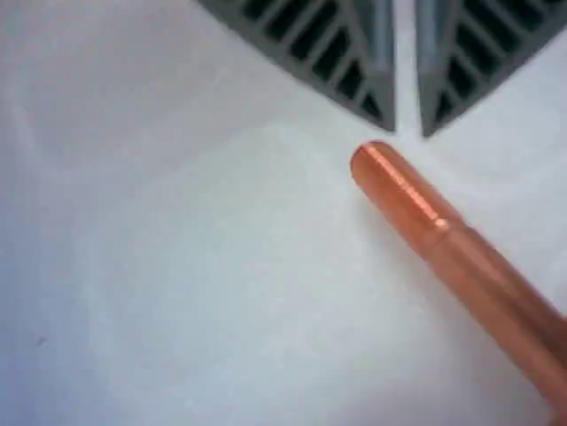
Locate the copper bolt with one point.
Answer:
(444, 231)

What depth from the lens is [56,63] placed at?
0.147m

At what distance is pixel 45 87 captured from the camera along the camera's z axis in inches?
5.87
